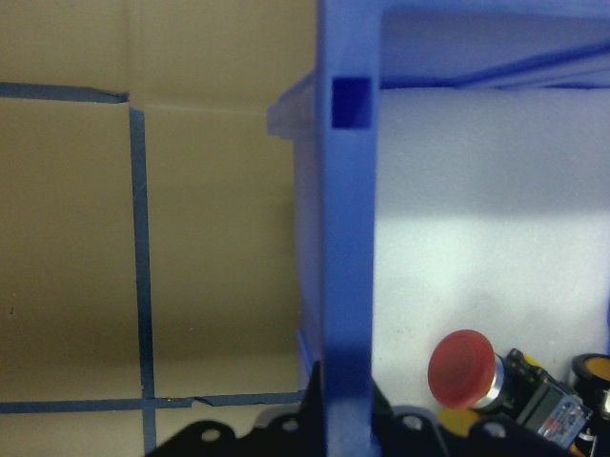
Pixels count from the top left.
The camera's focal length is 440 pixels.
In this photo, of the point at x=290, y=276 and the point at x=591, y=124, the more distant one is the point at x=290, y=276.
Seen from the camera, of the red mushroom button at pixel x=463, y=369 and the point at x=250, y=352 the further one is the point at x=250, y=352.
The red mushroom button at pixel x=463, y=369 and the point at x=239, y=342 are 0.19 m apart.
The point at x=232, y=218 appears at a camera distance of 0.33 m.
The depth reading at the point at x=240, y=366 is 0.36 m.
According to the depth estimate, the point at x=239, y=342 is 0.35 m from the camera.
